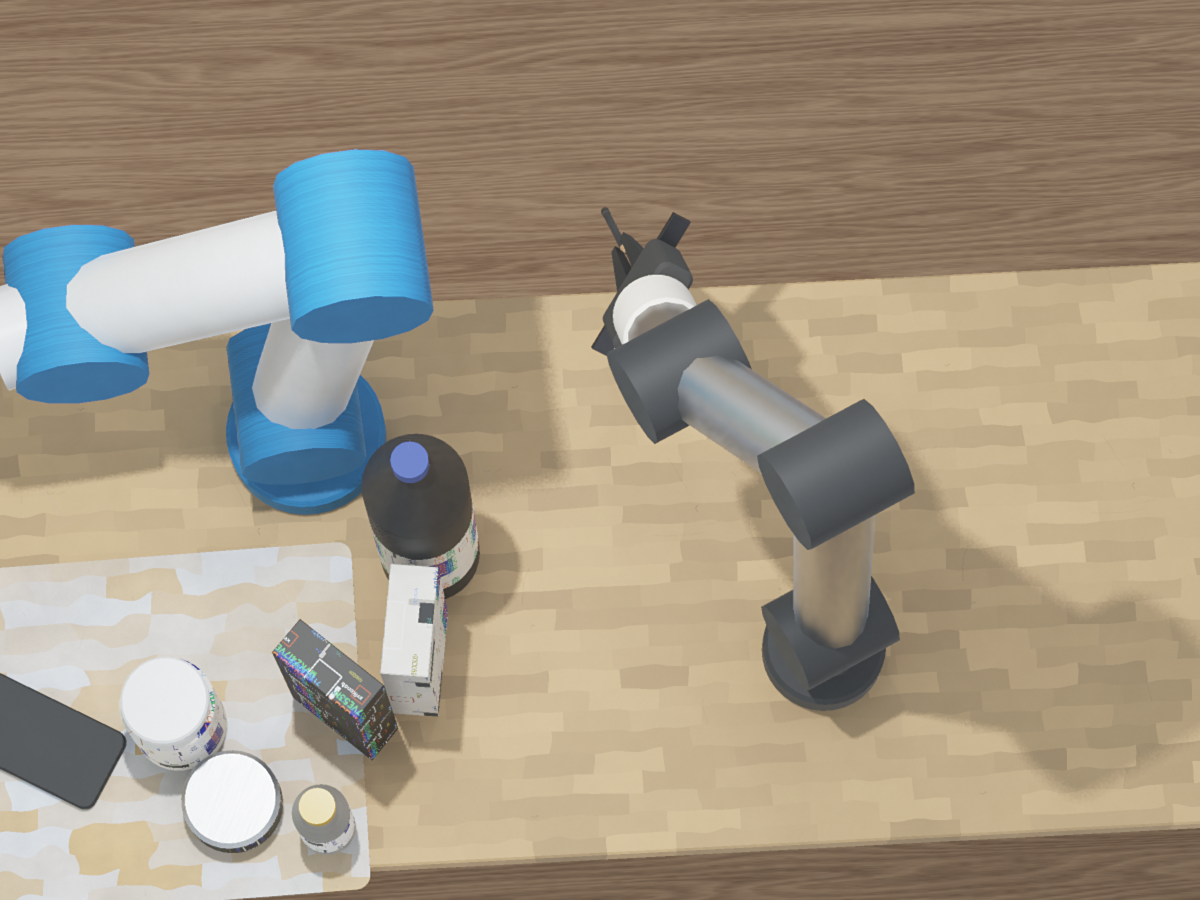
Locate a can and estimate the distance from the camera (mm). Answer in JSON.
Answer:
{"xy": [232, 801], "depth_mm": 2895}

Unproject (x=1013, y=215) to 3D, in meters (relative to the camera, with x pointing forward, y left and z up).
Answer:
(3.934, -0.481, 0.273)

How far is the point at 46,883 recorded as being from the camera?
2.912m

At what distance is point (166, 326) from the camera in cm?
263.3

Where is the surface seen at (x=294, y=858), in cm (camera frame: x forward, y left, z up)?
(291.7, 26.3, -35.2)

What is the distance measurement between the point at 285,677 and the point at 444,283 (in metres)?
1.127

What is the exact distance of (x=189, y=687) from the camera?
9.312 ft

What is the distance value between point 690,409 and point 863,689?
448mm

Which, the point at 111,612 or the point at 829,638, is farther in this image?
the point at 111,612

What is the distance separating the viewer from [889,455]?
247.9 cm

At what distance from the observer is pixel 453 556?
2.856 meters

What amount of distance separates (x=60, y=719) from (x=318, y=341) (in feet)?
1.819

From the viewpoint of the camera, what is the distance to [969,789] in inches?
115.41

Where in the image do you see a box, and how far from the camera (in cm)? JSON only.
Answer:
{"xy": [336, 689], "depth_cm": 276.4}

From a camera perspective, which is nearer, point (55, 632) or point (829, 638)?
point (829, 638)

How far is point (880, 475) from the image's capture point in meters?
2.479

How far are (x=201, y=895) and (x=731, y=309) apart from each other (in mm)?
702

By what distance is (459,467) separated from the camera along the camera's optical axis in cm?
276.0
